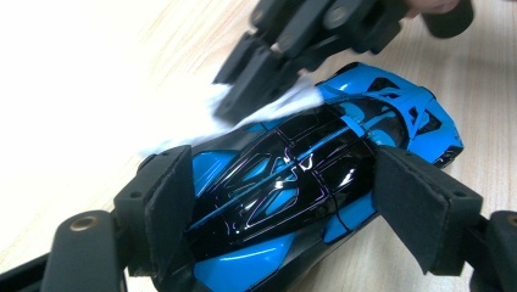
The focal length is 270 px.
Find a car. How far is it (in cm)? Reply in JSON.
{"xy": [284, 172], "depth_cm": 10.0}
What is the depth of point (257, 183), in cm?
10.0
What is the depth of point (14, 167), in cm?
13.9
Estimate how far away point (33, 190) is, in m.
0.133
